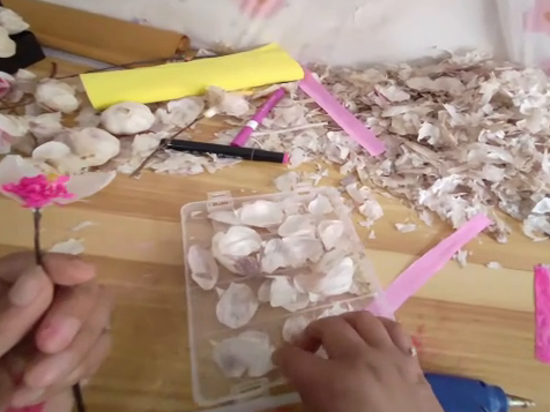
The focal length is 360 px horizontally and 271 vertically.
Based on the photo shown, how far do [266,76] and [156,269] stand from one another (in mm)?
322

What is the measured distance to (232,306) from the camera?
31.9cm

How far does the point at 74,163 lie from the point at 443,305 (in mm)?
370

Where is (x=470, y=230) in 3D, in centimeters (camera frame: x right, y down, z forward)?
(20.7, 3.5, 37.7)

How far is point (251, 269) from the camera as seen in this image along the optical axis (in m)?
0.334

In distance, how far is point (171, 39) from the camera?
469mm

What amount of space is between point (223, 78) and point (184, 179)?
7.29 inches

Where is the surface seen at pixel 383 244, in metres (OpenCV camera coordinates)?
(0.108, 0.048, 0.368)

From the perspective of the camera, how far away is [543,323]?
0.341 meters

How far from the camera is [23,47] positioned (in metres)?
0.426

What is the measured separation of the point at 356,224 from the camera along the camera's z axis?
0.375 meters

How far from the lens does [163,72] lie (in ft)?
1.406

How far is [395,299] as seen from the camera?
0.338 metres

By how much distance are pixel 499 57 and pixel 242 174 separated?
16.06 inches

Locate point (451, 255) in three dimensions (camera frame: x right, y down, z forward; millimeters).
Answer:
(176, 64, 366)

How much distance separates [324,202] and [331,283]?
0.332 feet

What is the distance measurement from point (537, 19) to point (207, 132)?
1.435 ft

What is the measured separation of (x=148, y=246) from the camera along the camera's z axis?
349 mm
